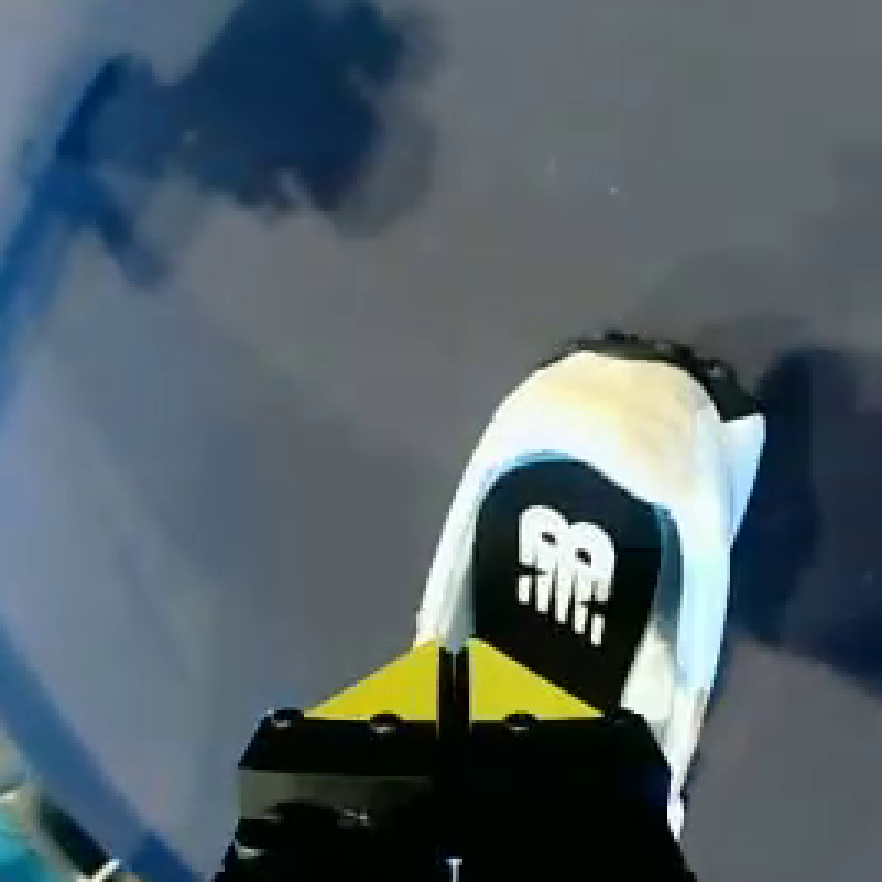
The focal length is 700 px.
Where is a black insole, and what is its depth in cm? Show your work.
Pixel: (566, 550)
Endpoints: (478, 542), (648, 607)
Size in pixels = √((648 − 478)² + (607 − 542)²) = 182 px
Real size ≈ 5.7 cm
Distance from the camera = focal length × real size / size in pixels = 700 × 5.7 / 182 = 21.9 cm
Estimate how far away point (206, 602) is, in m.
0.36
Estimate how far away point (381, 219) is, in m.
0.32
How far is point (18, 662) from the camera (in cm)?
44.7
